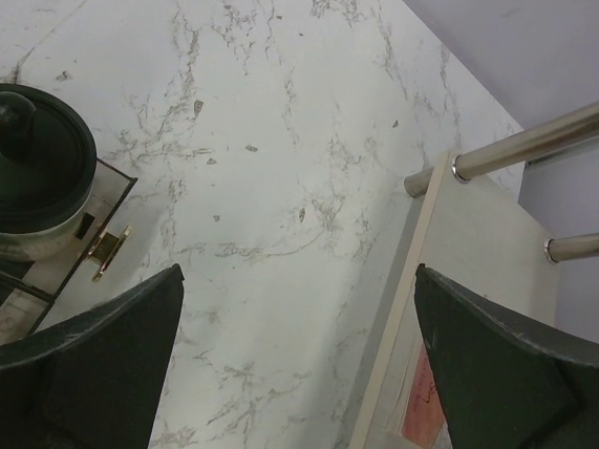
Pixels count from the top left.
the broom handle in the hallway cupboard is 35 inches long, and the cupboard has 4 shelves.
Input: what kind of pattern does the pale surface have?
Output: it has a marble-like pattern with scattered grey-brown veins and specks.
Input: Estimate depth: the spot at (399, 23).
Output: 50.7 cm
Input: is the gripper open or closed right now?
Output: it's open
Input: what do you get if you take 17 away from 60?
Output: 43
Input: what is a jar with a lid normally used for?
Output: it's normally used for storing things like food or spices and keeping them covered.
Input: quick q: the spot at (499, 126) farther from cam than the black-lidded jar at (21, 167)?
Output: Yes
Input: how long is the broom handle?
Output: the broom handle is 35 inches long.
